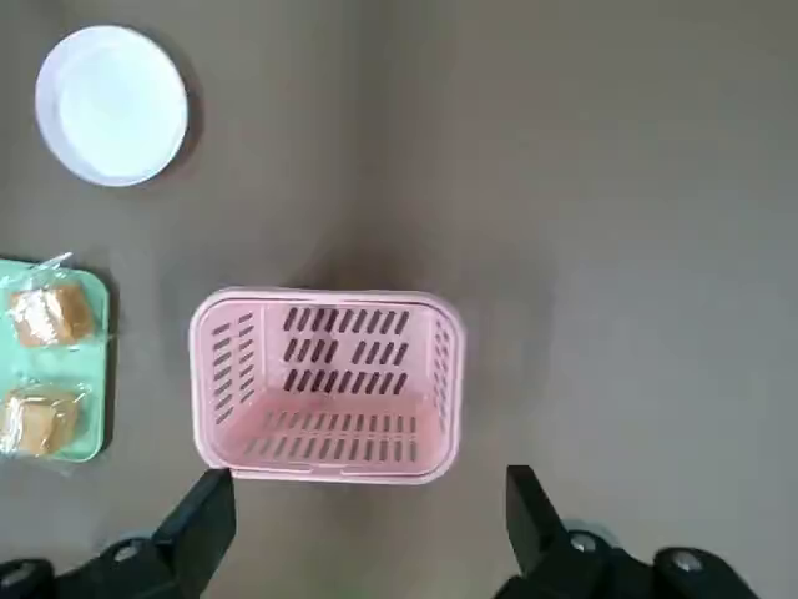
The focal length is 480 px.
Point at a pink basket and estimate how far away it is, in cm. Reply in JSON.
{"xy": [319, 386], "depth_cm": 64.1}
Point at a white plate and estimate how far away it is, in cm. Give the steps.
Pixel: (112, 105)
Opposite edges: (54, 49), (167, 162)
Size in pixels = sqrt((167 - 54)^2 + (162 - 49)^2) = 160 px
Physical size ≈ 18.3 cm
Distance = focal length * physical size / size in pixels = 480 * 18.3 / 160 = 54.9 cm
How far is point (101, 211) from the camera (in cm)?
61.8
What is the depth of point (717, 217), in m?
0.589
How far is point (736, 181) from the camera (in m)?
0.581
